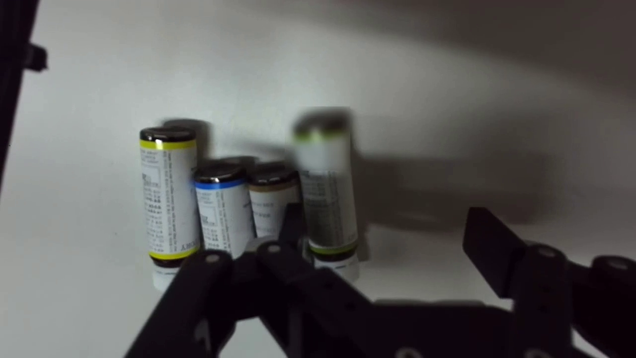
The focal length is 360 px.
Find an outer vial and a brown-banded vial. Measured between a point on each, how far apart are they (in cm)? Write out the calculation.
Outer vial: at (169, 144), depth ≈ 15.8 cm
Brown-banded vial: at (275, 185), depth ≈ 16.1 cm
Gap in the image plane ≈ 4.9 cm
Depth gap = 16.1 - 15.8 = 0.3 cm
Total distance = √(gap in the image plane² + depth gap²) = √(4.9² + 0.3²) = 4.9 cm
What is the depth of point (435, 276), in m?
0.19
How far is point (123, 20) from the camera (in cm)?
16.1
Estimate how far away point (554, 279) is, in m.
0.10
